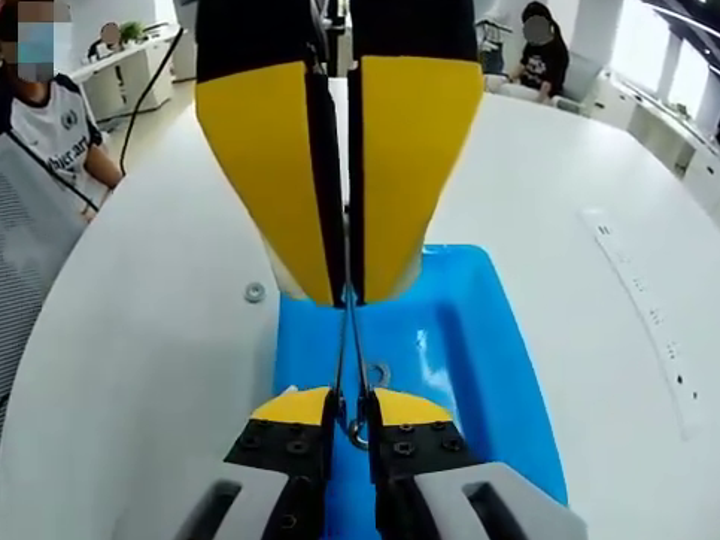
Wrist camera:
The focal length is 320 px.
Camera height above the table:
18.2 cm
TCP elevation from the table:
4.9 cm
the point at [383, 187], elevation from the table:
15.1 cm
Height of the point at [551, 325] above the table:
0.0 cm
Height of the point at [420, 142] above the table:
15.9 cm
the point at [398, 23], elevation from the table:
17.8 cm
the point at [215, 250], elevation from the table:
0.0 cm
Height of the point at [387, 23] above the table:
17.7 cm
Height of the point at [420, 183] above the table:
15.2 cm
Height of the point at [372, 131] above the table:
16.0 cm
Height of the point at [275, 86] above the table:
16.7 cm
